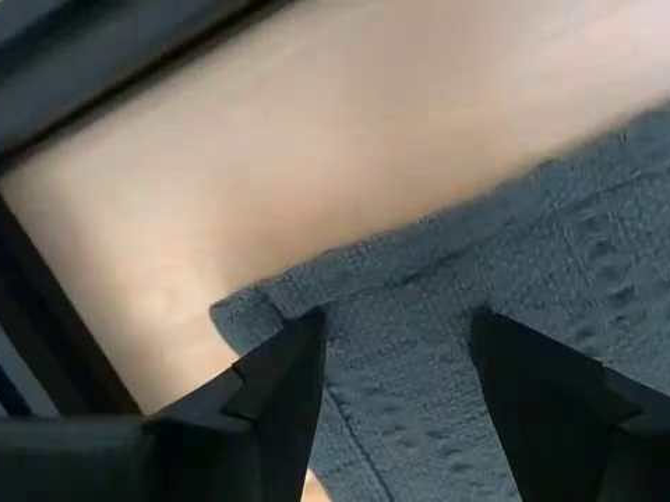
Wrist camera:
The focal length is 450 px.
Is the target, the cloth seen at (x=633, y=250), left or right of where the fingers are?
right
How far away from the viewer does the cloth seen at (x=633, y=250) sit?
10.2 cm
